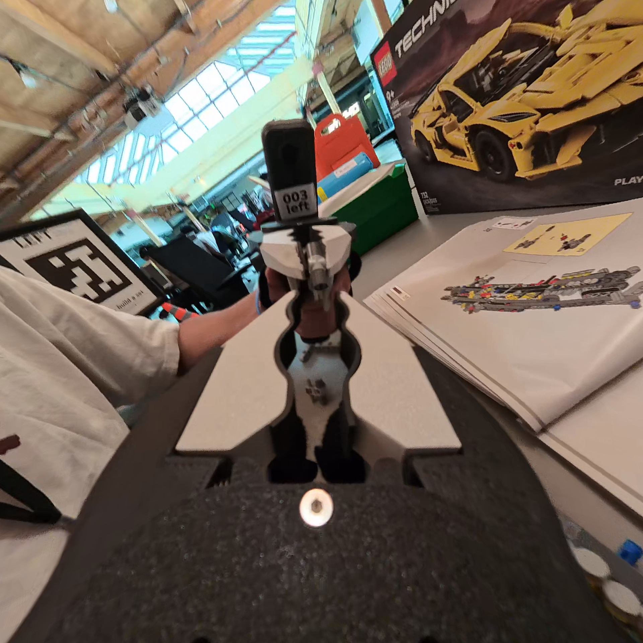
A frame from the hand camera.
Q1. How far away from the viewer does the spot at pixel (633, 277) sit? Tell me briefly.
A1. Estimated at 169 mm.

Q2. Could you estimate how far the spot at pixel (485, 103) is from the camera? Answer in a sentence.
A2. That's 305 mm.

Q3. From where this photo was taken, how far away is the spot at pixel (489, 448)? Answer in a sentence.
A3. It's about 63 mm away.

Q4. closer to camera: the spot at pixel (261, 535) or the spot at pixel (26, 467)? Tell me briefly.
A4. The spot at pixel (261, 535), it seems.

